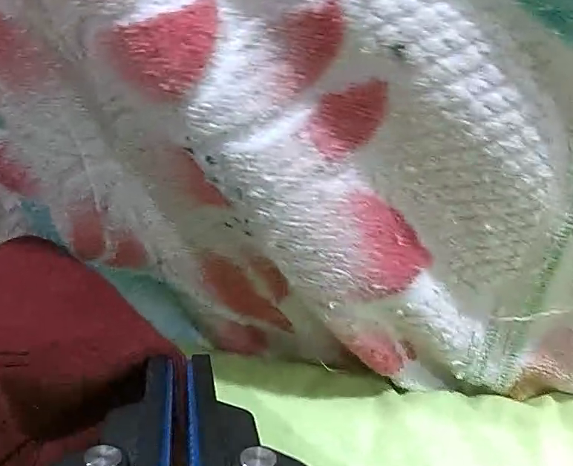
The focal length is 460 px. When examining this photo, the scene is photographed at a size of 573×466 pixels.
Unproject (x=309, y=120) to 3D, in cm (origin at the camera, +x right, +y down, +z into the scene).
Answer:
(0.7, -3.1, 12.6)

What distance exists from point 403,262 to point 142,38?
0.106 m

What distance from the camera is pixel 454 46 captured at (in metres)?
0.110

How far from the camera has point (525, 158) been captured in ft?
0.398

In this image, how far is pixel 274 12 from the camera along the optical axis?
11.0 centimetres

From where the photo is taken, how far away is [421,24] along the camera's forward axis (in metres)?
0.108

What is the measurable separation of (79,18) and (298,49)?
0.202ft

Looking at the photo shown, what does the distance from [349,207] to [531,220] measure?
6.1cm

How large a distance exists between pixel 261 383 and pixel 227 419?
0.373ft

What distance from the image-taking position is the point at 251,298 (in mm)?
183

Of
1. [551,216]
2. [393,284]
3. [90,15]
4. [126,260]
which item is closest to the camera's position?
[90,15]

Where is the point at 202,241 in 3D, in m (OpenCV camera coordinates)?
(-0.030, 0.003, 0.163)

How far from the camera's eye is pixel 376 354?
0.178 meters

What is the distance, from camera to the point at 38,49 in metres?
0.117

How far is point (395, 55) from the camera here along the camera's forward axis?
0.113m

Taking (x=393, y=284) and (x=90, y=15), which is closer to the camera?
(x=90, y=15)

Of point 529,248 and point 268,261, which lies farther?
point 268,261

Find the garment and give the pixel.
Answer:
(48, 326)
